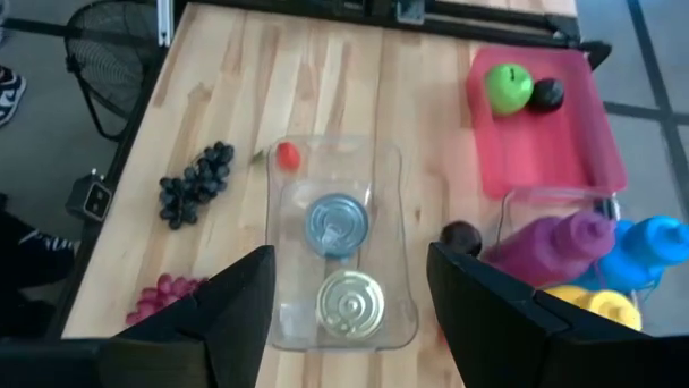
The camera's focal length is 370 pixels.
- the blue bottle at 652,242 side-to-side offset from the fingertips: right 0.308 m
- gap fingertips the purple bottle at 549,253: 0.360 m
- the yellow bottle at 604,302 target offset from the jaw tips: right 0.241 m, then down 0.144 m, then forward 0.180 m
- the tin can at 350,296 approach depth from fingertips: 0.289 m
- the blue bottle at 652,242 observed depth: 0.355 m
